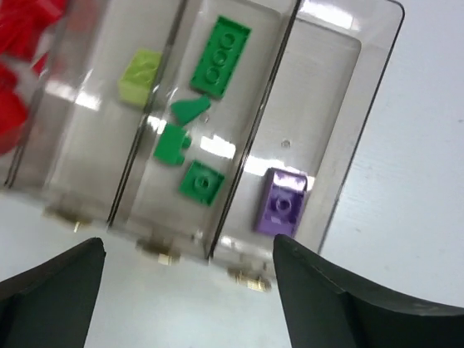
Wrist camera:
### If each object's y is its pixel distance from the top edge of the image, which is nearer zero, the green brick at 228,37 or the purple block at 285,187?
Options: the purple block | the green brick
the green brick

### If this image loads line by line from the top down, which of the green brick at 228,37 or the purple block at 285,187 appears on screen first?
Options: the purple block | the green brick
the green brick

